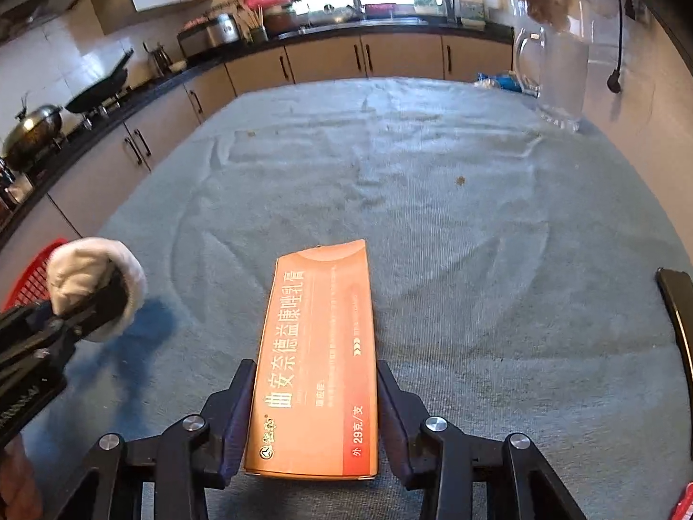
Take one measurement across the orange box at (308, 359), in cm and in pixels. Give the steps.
True size ≈ 4.5 cm
Endpoints: (258, 359), (375, 359)
Size in the image = 375 − 258 = 117 px
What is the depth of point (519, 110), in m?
0.289
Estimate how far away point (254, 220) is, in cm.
22.3
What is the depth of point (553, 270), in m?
0.141
